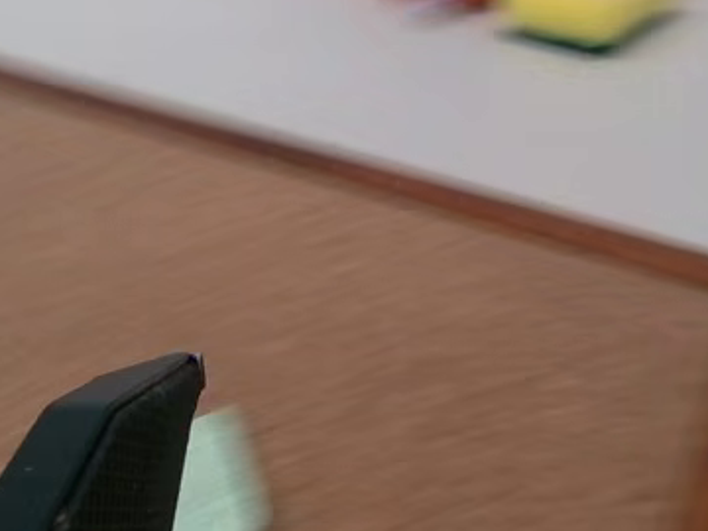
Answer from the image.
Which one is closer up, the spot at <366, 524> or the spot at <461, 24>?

The spot at <366, 524>

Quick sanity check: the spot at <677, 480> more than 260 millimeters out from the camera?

Nope

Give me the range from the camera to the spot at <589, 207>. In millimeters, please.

281 millimeters

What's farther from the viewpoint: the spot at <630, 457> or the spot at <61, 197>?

The spot at <61, 197>

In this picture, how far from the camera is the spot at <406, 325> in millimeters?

218 millimeters

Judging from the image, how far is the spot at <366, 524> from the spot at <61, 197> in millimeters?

176 millimeters

